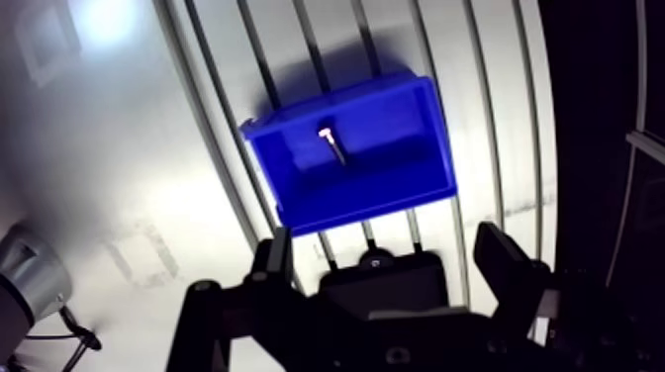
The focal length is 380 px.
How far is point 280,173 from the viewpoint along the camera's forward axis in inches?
14.31

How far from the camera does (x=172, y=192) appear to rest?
0.401 m

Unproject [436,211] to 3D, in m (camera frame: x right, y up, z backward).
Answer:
(0.127, -0.023, -0.393)

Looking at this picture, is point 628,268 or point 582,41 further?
point 628,268

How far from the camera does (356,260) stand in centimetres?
43.0

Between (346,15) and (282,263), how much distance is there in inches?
10.25

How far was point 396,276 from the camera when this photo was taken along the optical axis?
429 millimetres

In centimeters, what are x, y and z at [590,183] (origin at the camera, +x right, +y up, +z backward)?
(118.7, 2.8, -134.6)

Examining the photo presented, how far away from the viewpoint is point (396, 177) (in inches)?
13.65

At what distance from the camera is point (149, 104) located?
358 millimetres

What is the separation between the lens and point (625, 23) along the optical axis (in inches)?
40.09

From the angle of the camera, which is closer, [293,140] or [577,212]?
[293,140]

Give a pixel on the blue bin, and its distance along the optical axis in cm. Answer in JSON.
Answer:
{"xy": [371, 198], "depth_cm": 33.3}

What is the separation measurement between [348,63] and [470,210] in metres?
0.202

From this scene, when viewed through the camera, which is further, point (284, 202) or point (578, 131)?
point (578, 131)

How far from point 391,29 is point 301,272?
287 mm

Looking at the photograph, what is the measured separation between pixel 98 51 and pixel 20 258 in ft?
1.115

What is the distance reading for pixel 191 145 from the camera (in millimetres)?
374
